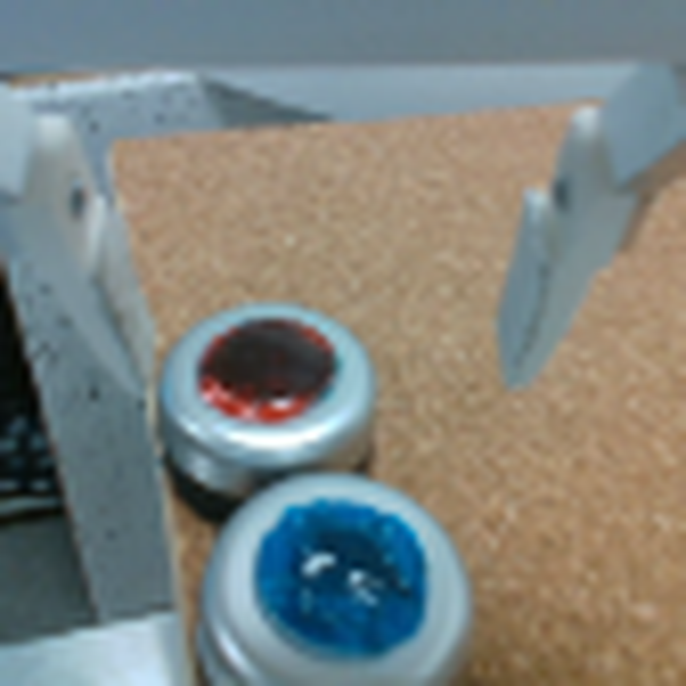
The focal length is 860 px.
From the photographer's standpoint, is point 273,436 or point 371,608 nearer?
point 371,608

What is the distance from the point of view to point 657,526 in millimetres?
273

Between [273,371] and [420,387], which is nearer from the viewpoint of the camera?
[273,371]

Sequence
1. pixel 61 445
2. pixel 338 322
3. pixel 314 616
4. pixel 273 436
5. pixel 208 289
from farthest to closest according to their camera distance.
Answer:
1. pixel 61 445
2. pixel 208 289
3. pixel 338 322
4. pixel 273 436
5. pixel 314 616

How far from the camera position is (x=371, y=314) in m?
0.34

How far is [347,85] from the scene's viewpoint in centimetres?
96.7

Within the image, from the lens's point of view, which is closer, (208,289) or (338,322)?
(338,322)

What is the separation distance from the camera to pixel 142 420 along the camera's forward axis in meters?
1.37

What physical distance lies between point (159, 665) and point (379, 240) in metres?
0.46

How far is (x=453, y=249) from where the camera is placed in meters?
0.37

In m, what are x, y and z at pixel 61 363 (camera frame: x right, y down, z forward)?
(-0.422, 0.028, 1.256)

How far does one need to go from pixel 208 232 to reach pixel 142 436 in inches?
42.47

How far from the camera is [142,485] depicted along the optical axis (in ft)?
4.83

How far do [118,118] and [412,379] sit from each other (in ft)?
3.01

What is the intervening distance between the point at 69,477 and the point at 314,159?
1.13 metres

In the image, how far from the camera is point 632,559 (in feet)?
0.86

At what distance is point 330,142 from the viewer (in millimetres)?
432

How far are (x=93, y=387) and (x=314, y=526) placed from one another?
1153mm

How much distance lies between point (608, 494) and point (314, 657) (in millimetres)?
129

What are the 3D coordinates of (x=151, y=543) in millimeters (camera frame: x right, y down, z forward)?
(-365, 365, 1576)

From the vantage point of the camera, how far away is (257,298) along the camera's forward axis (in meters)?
0.34

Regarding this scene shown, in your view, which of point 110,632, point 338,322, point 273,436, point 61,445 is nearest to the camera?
point 273,436

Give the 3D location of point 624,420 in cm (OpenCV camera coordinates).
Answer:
(9.7, 2.7, 30.5)
